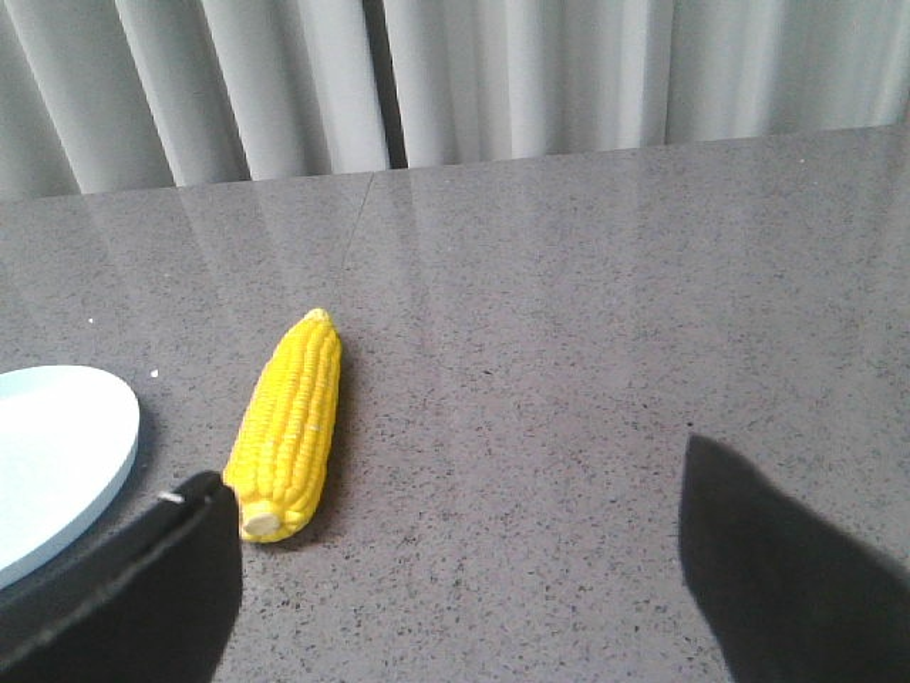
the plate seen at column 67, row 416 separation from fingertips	16 inches
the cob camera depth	13 inches
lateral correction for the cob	left
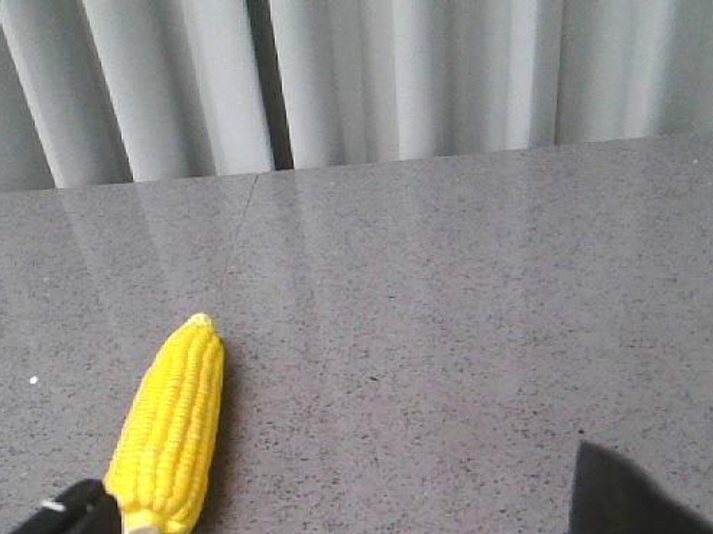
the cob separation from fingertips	9 inches
